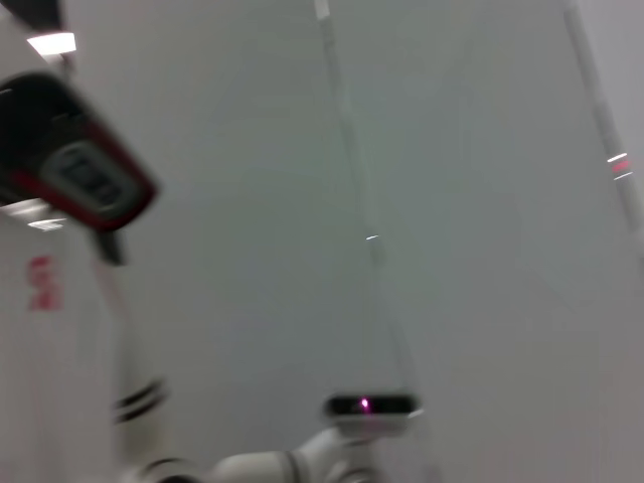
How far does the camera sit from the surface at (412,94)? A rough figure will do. Roughly 92 cm
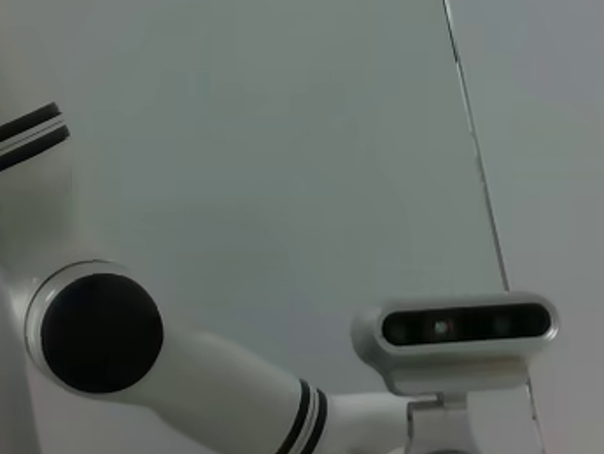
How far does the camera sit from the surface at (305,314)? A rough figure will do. Roughly 83 cm
